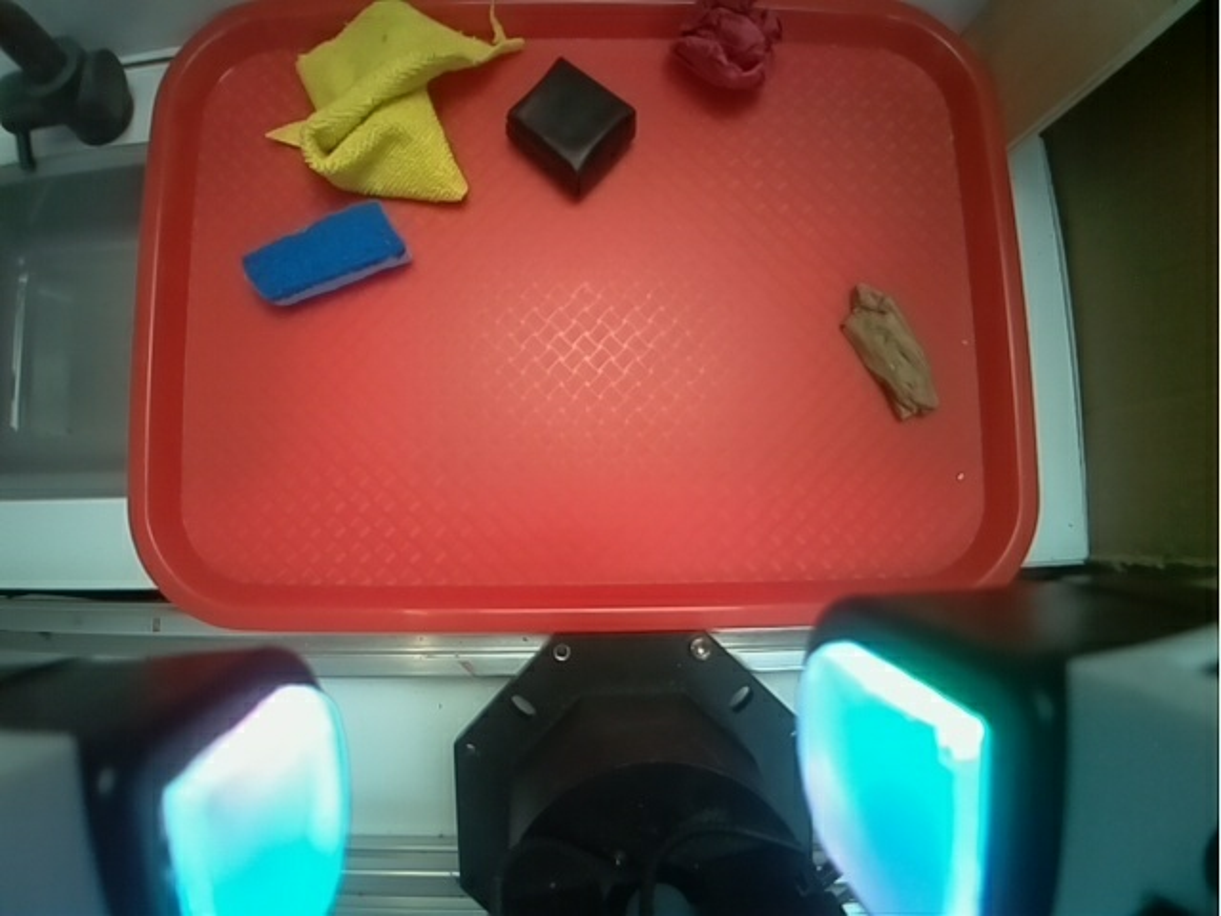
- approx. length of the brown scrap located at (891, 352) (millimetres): 65
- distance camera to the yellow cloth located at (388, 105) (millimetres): 263
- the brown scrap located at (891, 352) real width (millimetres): 25
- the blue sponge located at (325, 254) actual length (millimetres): 67
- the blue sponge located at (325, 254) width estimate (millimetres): 30
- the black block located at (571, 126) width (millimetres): 48
